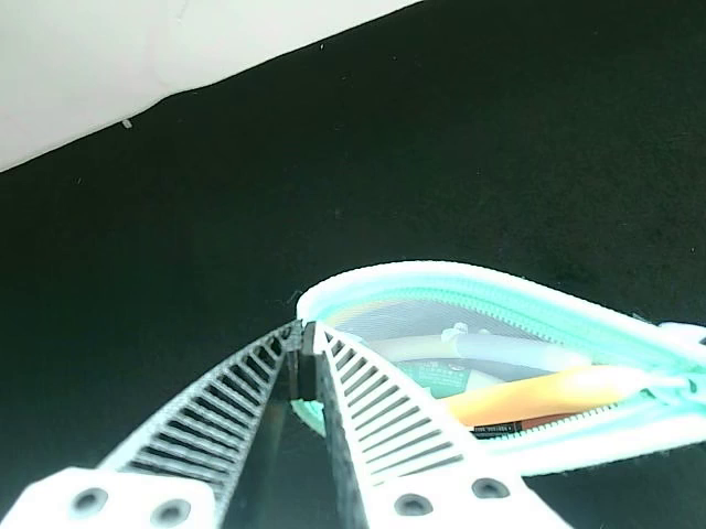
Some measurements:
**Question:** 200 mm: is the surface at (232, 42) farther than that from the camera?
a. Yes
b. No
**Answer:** a

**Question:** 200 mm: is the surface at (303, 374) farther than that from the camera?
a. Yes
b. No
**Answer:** b

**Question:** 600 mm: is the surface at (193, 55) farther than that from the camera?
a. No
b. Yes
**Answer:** a

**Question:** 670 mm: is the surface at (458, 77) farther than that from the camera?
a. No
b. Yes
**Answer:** a

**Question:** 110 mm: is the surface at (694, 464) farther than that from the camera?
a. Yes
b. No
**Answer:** a

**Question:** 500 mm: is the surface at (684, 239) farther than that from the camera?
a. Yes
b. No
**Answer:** b

